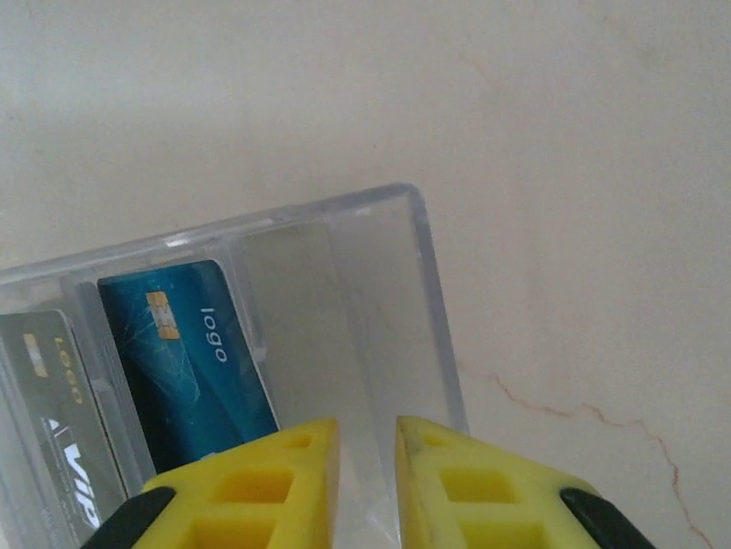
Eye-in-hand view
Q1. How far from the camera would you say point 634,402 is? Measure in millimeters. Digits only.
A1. 157

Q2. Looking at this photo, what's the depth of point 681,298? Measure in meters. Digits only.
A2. 0.154

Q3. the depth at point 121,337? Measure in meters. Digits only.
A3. 0.100

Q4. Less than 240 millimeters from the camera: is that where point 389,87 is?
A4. Yes.

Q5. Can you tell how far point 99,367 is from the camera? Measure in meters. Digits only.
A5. 0.094

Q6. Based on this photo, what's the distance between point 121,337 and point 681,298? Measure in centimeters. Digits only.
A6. 17.0

